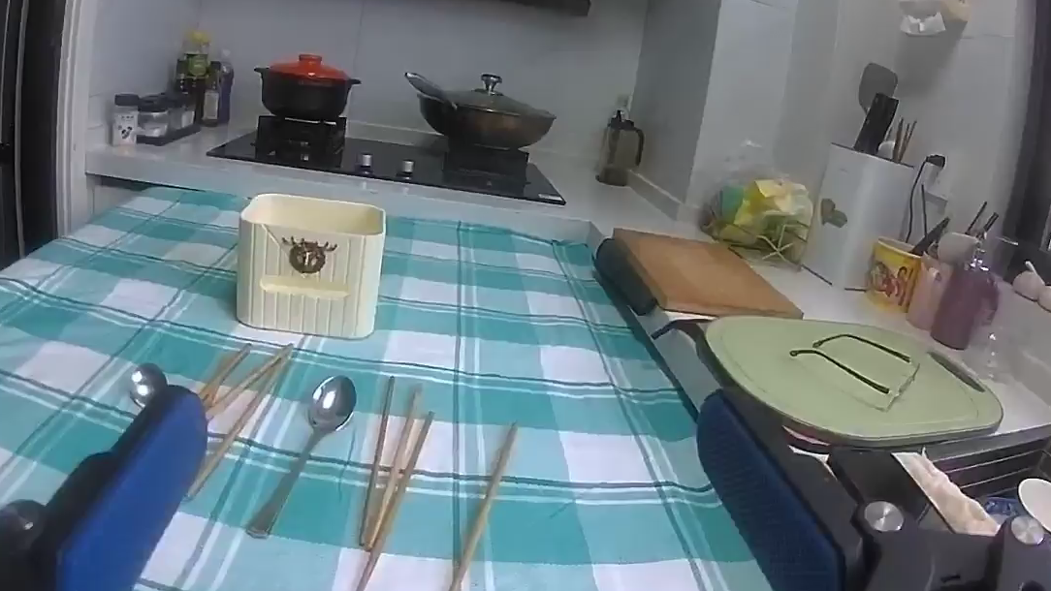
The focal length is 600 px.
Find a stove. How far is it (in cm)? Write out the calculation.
Location: (284, 142)
Opposite edges: (249, 133), (544, 175)
Size in the image = √((544 - 249)² + (175 - 133)²) = 298 px
Real size ≈ 69.5 cm
Depth = focal length × real size / size in the image = 600 × 69.5 / 298 = 139.9 cm
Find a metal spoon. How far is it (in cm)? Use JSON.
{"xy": [333, 400], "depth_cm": 49.8}
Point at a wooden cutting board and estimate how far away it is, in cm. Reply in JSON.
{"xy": [699, 278], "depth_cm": 77.1}
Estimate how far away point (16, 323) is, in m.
0.512
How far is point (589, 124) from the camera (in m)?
1.622
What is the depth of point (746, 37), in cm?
108.6
